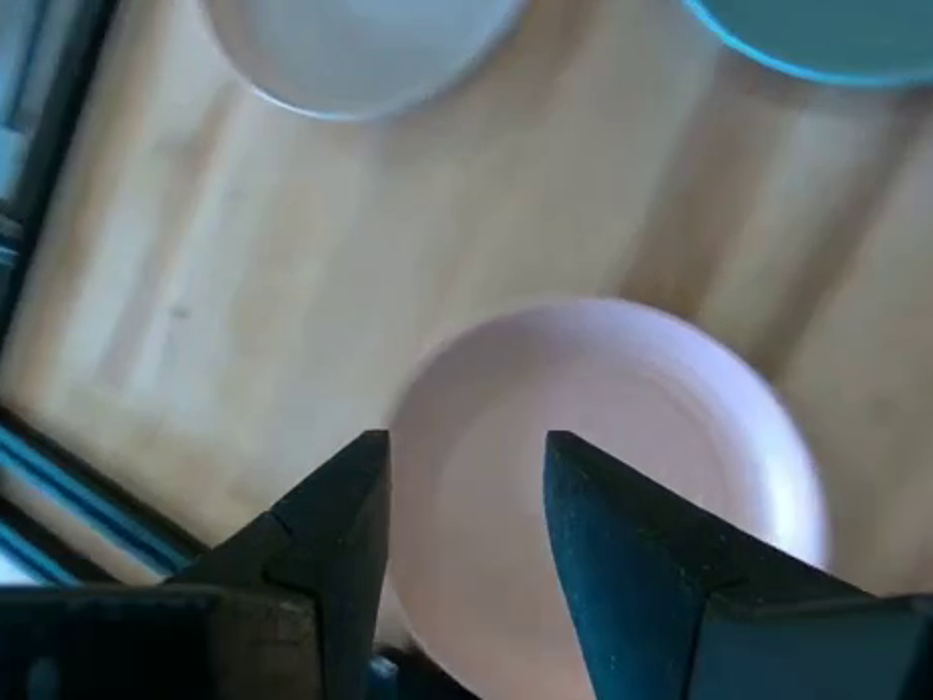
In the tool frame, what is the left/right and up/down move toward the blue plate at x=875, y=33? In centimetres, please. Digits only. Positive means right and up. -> [+17.5, +8.6]
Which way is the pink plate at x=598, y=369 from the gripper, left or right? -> right
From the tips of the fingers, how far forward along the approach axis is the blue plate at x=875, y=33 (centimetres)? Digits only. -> 19.2
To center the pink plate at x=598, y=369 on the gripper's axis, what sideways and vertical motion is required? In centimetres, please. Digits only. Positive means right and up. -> [+7.5, -5.9]
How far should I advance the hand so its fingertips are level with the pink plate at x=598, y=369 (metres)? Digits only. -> 0.188
